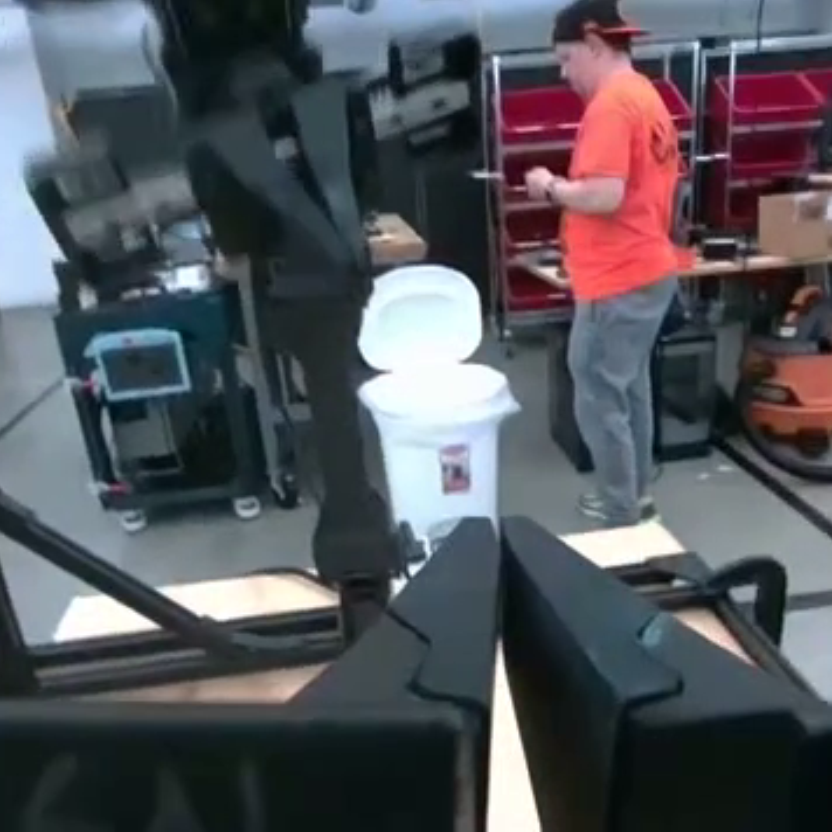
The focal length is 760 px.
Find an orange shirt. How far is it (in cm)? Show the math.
Location: (620, 255)
Edges: (617, 73), (622, 293)
Span in the image = √((622 − 617)² + (293 − 73)²) = 220 px
Real span ≈ 60.0 cm
Distance from the camera = focal length × real span / span in the image = 760 × 60.0 / 220 = 207.3 cm
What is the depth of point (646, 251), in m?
2.151
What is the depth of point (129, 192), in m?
0.286
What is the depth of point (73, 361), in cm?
260.3
